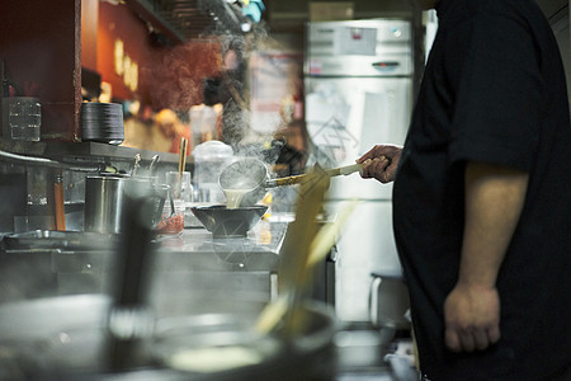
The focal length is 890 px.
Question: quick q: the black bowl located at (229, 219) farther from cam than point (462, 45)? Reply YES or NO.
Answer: YES.

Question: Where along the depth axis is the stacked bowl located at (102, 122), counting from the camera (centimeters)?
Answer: 269 centimeters.

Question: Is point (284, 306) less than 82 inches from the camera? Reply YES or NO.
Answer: YES.

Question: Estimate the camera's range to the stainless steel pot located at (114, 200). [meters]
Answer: 2.47 meters.

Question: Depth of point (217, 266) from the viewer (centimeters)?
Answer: 231 centimeters.

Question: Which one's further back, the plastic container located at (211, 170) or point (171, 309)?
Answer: The plastic container located at (211, 170).

